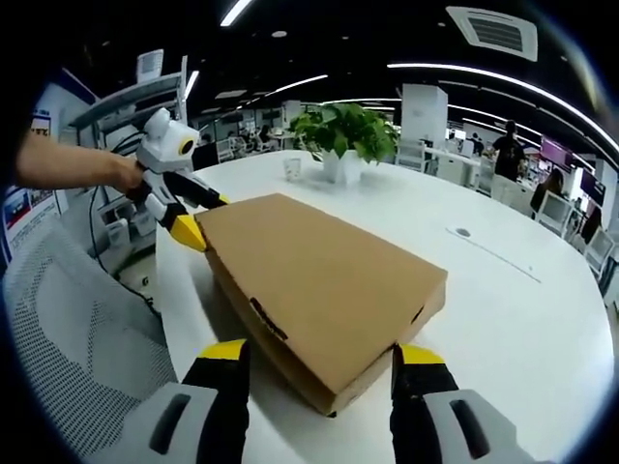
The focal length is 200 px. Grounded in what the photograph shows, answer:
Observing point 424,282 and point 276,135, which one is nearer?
point 424,282

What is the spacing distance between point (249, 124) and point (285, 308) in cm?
695.9

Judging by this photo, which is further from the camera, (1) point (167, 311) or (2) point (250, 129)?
(2) point (250, 129)

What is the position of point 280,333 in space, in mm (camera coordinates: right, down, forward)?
(-20, 45, 101)

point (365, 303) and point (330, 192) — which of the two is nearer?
point (365, 303)

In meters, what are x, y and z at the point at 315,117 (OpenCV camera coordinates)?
(-0.007, -0.434, 0.580)

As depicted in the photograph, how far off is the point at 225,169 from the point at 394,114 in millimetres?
5607

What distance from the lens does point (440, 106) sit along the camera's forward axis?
11.726ft

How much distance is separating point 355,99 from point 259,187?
6.027 meters

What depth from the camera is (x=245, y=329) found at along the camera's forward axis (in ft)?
0.734

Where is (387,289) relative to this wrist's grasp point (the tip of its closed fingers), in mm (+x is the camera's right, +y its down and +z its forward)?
(34, -28, 0)

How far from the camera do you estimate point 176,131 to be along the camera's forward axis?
179 millimetres

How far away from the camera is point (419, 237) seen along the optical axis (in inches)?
15.57

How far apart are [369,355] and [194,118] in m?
7.156

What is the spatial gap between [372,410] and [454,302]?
0.194 m

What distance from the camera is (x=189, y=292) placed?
27.2cm

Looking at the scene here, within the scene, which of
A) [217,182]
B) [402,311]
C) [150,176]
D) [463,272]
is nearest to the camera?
[402,311]

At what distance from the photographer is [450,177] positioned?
7.974 feet

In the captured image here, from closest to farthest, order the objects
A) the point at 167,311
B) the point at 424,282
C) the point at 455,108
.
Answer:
the point at 424,282, the point at 167,311, the point at 455,108

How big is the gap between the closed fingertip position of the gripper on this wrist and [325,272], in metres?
0.042

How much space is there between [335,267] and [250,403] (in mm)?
155

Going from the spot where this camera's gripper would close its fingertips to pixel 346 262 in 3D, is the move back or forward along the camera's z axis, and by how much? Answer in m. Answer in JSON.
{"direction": "forward", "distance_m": 0.026}

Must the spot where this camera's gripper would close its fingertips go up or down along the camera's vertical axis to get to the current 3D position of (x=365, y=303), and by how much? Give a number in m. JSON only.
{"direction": "up", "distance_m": 0.022}

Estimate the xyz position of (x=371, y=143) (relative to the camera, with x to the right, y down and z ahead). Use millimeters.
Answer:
(173, -337, 582)

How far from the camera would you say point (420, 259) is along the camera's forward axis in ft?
0.513

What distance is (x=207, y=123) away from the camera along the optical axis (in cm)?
484.0

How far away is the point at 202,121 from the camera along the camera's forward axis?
4732 mm
